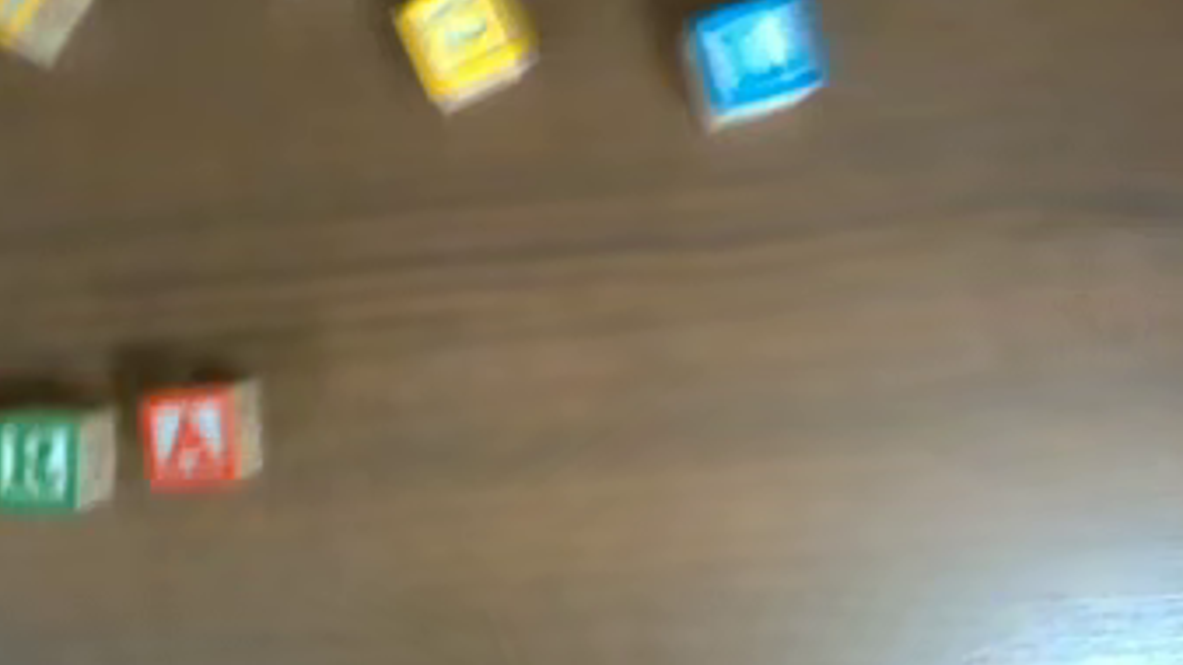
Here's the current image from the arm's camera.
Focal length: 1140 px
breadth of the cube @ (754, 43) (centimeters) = 4.0
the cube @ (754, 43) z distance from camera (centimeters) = 34.9
